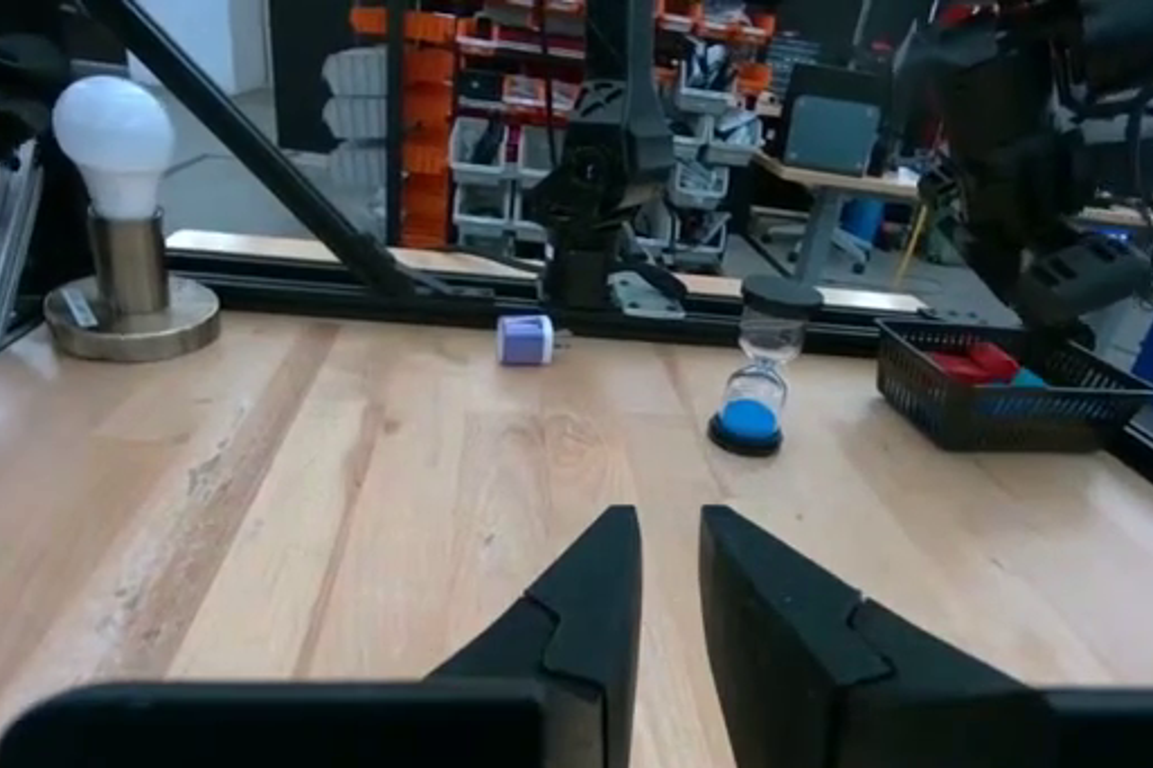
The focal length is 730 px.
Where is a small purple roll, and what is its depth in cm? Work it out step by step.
Location: (525, 338)
Endpoints: (496, 340), (552, 340)
Size in pixels = 552 - 496 = 56 px
True size ≈ 3.8 cm
Distance = focal length × true size / size in pixels = 730 × 3.8 / 56 = 49.5 cm
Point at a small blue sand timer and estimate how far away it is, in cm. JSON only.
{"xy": [757, 386], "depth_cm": 43.6}
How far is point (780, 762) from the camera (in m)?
0.072
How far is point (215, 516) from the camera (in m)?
0.326
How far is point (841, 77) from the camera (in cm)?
191.3
